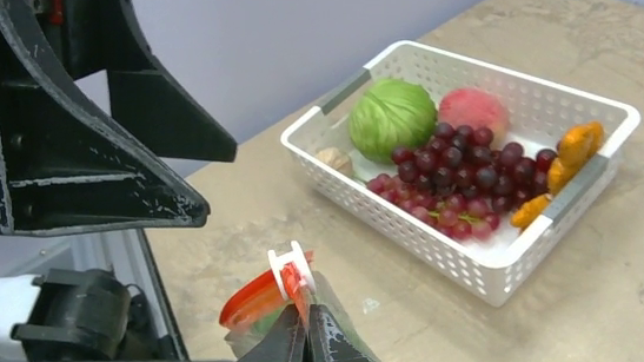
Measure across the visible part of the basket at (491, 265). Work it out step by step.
True span ≈ 29.0 cm
Edges: (359, 72), (578, 217)
Span in pixels = sqrt((578 - 359)^2 + (217 - 72)^2) = 263 px
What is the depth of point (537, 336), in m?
0.423
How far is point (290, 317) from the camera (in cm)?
12.4
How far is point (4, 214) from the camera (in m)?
0.205
